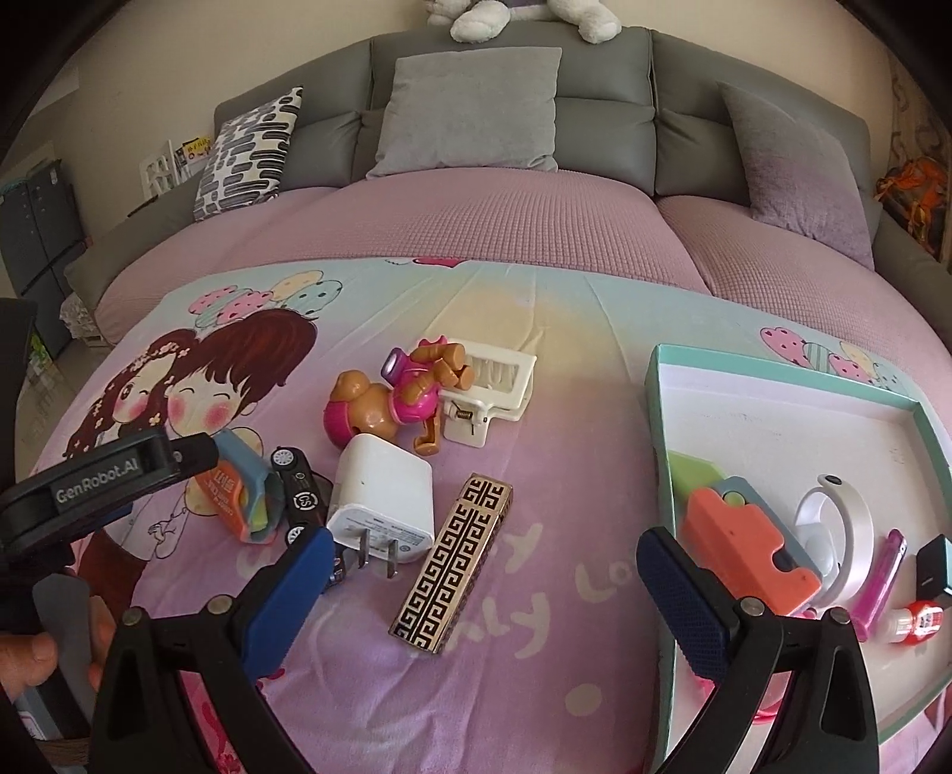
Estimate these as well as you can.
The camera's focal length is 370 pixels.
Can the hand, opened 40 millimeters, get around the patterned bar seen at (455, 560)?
Yes
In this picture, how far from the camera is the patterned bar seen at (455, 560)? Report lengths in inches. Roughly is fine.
5 inches
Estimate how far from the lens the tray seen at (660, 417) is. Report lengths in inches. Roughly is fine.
6 inches
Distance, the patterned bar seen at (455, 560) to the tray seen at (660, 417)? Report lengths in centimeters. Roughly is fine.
11 centimeters
